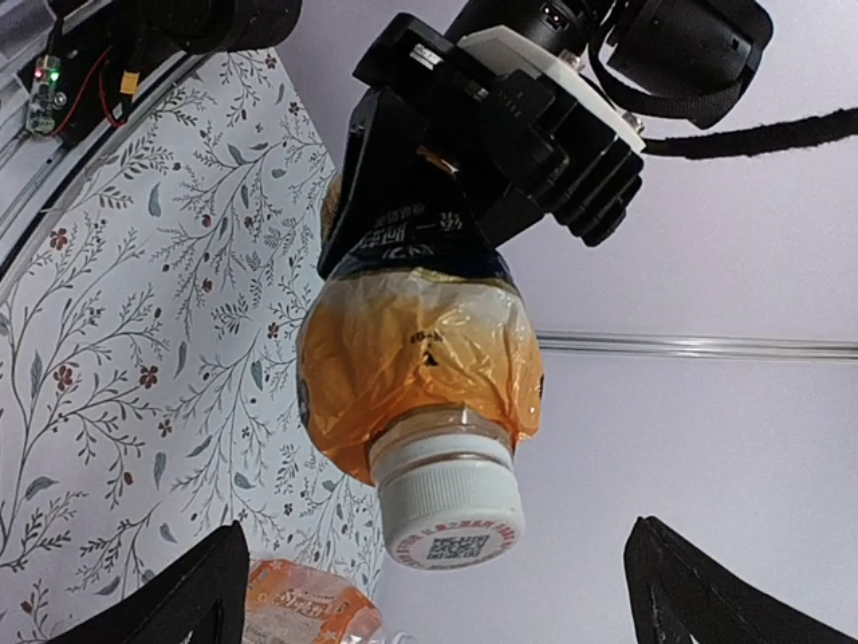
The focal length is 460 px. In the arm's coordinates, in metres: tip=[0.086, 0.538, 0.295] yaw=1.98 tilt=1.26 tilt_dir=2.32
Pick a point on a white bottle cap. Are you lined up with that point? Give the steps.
White bottle cap: at (449, 503)
Going straight down, the gripper lands at: (436, 553)
Gap right in the picture ≈ -0.012 m (measured parallel to the ground, though from here the point appears right of the landing spot)
Gap up in the picture ≈ 0.020 m
Picture right, in the arm's axes = (cos(yaw), sin(yaw)) = (cos(1.98), sin(1.98)) = (-0.398, 0.917)
Picture up, in the arm's axes = (-sin(yaw), cos(yaw)) = (-0.917, -0.398)
Move = gap right × picture right + gap up × picture up = -0.012 × (-0.398, 0.917) + 0.020 × (-0.917, -0.398) = (-0.014, -0.019) m
New position = tip + move = (0.086, 0.538) + (-0.014, -0.019) = (0.072, 0.519) m
Length of the move = √((-0.014)² + (-0.019)²) = 0.024 m
Lined up (within 0.02 m)? 0.024 ≥ 0.02, so no
